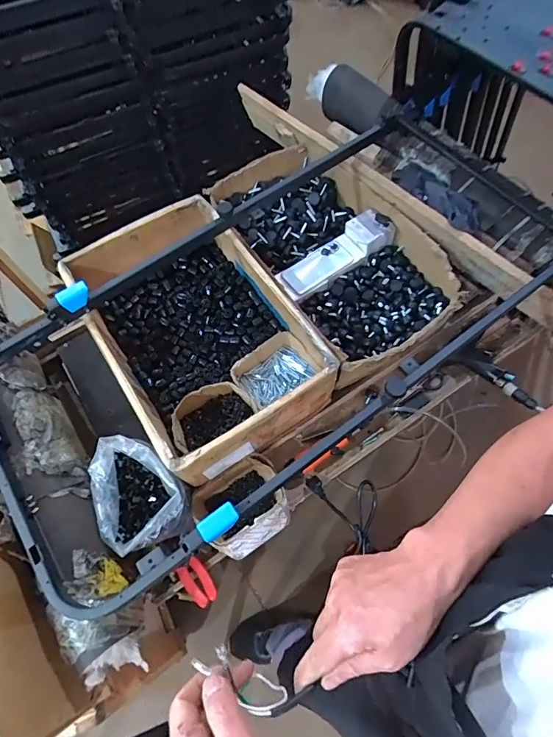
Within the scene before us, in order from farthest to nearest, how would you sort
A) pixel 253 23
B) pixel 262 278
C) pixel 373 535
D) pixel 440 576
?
1. pixel 253 23
2. pixel 373 535
3. pixel 262 278
4. pixel 440 576

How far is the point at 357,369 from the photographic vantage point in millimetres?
785

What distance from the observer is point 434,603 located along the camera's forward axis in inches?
13.96

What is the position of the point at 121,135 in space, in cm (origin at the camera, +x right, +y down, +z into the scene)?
(-61.3, -92.2, 162.7)

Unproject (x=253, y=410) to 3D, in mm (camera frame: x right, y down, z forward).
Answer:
(-46, 84, 818)

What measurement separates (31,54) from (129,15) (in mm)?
446

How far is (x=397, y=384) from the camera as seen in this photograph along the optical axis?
624mm

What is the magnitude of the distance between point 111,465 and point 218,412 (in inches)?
9.10

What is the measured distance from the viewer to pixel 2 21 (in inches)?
51.15

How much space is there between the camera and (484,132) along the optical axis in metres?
1.048

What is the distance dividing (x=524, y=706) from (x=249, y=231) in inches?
37.32

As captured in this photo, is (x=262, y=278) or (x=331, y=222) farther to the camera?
(x=331, y=222)

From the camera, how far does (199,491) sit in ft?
2.565

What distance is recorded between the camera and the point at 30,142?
1.724 m

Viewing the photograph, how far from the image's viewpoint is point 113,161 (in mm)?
1764

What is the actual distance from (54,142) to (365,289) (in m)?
1.575

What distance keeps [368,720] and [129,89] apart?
176.4cm

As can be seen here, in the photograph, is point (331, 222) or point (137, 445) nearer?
point (137, 445)

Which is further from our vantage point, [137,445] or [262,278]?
[262,278]

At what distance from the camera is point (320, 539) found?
1.457m

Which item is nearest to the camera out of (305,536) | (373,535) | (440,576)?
(440,576)

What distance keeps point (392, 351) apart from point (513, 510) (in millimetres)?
408

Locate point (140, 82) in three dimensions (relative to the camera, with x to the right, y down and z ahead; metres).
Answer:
(-0.454, -0.954, 1.367)
